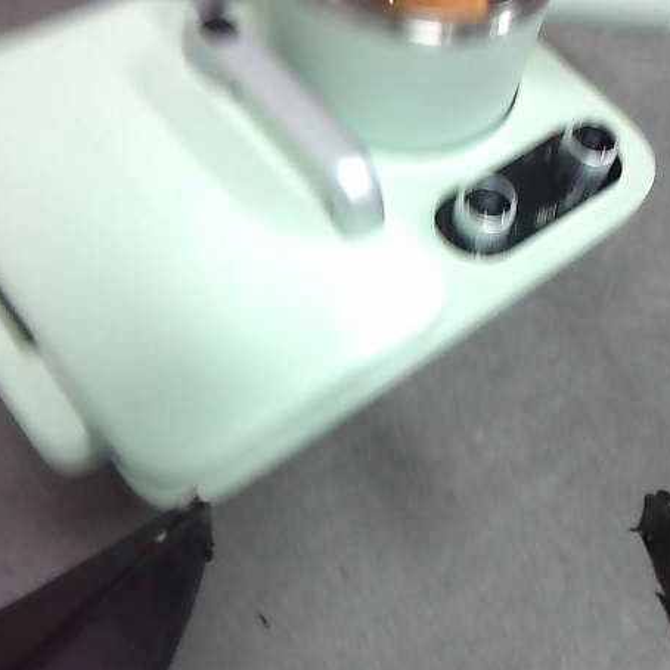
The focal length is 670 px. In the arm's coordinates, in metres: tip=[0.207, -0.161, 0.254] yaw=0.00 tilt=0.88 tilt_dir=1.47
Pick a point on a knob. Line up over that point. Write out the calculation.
Knob: pixel (487, 202)
Spot straight below the gripper: (379, 654)
Gap right in the image ≈ 0.048 m
Gap up in the image ≈ 0.214 m
Image right, in the arm's axes = (cos(yaw), sin(yaw)) = (cos(0.00), sin(0.00)) = (1.000, 0.000)
Image up, in the arm's axes = (-sin(yaw), cos(yaw)) = (0.000, 1.000)
Move = gap right × image right + gap up × image up = 0.048 × (1.000, 0.000) + 0.214 × (0.000, 1.000) = (0.048, 0.214) m
Target = tip + move = (0.207, -0.161) + (0.048, 0.214) = (0.255, 0.053) m
Length of the move = √(0.048² + 0.214²) = 0.219 m
Already lined up (within 0.02 m)? 0.219 ≥ 0.02, so no
